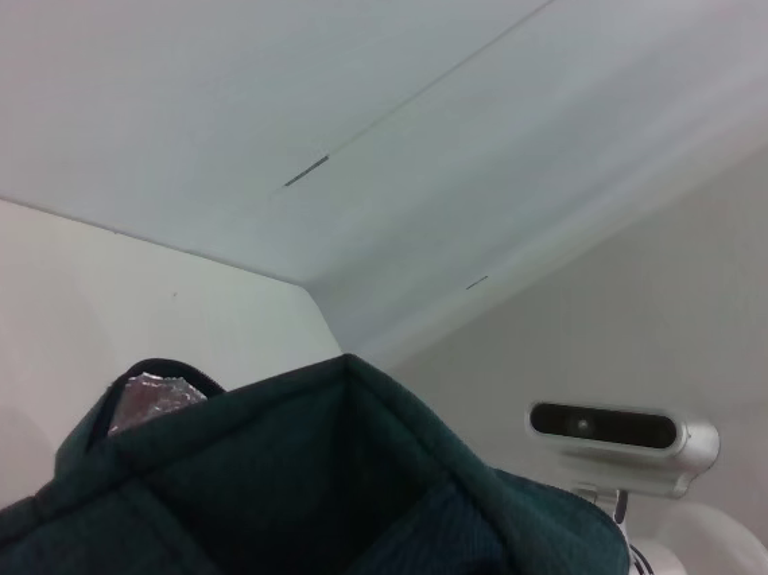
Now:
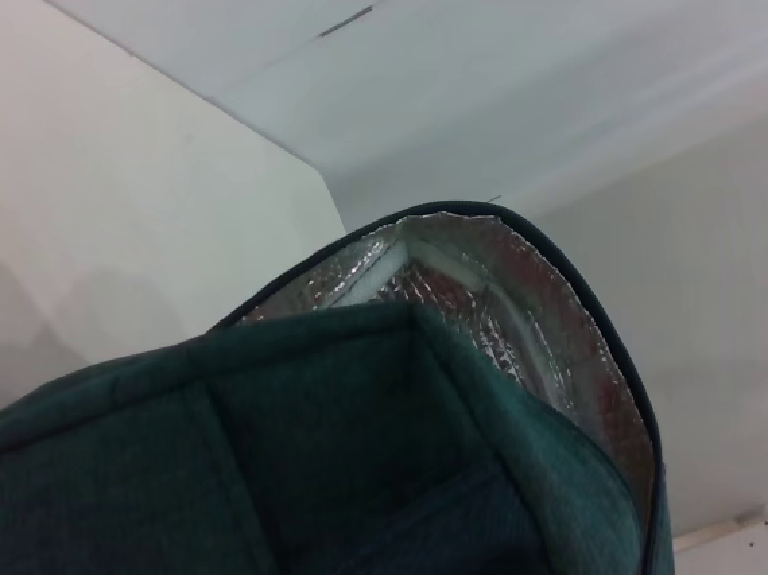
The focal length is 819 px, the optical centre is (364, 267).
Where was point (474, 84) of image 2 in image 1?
[435, 195]
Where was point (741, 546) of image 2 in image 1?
out of view
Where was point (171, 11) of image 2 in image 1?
[146, 194]
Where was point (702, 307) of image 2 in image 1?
[697, 357]
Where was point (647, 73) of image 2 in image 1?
[598, 158]
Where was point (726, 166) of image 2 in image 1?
[699, 219]
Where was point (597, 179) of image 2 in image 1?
[577, 247]
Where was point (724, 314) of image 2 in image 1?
[719, 361]
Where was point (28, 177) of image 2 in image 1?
[31, 379]
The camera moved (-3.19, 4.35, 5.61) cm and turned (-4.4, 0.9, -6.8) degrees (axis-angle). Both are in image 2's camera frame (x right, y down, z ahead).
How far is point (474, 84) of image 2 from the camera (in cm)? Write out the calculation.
In image 1: (435, 195)
Lens distortion: small
Corrected for the turn = (435, 195) rotated by (4.4, -0.9, 6.8) degrees = (435, 140)
Shift in y = 140 - 84 = 56 px
Pixels from centre = 140 - 267 = -127 px
Depth = (focal length × move down - pixels from centre × move ahead) / shift = (819 × 4.35 - (-127) × 5.61) / 56 = (3562.65 - (-712.47)) / 56 = 4275.12 / 56 = 76.3 cm
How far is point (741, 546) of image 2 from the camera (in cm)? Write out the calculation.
In image 1: out of view, so can't triangulate
Depth by eye ≈ 142.7 cm
